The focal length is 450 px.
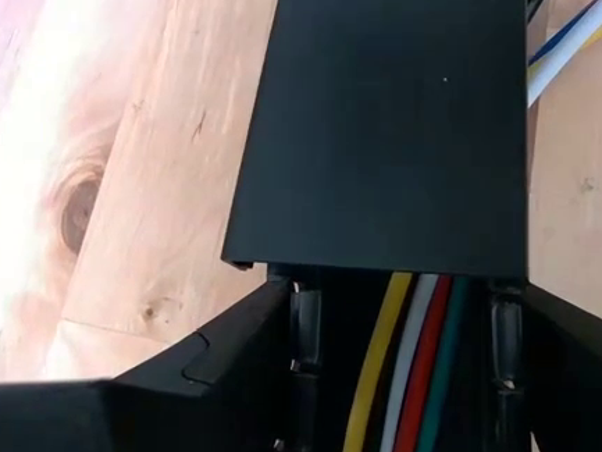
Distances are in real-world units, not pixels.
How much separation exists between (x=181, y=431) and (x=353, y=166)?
0.175ft

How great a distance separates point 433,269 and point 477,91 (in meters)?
0.036

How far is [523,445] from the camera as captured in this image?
7.7cm

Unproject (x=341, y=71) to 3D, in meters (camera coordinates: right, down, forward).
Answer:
(0.008, -0.032, 0.092)

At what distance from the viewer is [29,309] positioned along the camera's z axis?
15.2 cm

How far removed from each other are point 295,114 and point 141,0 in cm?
11.7

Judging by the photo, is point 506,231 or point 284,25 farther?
point 284,25

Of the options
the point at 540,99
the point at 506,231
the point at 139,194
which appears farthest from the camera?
the point at 139,194

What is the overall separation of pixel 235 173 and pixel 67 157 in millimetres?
61

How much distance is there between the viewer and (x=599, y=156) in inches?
4.64

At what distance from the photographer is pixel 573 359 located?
0.069 m

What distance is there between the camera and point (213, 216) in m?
0.144

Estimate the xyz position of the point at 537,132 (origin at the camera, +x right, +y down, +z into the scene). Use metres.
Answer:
(0.069, -0.027, 0.124)

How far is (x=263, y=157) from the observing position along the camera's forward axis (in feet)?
0.298

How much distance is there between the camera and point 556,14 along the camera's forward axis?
13.4 cm

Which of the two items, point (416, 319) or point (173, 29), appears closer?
point (416, 319)

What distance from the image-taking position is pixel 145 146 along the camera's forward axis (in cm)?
15.6

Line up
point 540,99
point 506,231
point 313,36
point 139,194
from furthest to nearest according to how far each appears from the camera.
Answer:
1. point 139,194
2. point 540,99
3. point 313,36
4. point 506,231

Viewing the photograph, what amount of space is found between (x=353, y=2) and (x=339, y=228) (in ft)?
0.165

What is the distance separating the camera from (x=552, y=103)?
124 mm

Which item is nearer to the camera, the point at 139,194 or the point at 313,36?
the point at 313,36

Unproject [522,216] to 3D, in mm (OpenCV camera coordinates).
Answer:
(39, -2, 75)

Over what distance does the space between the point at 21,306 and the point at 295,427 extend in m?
0.110
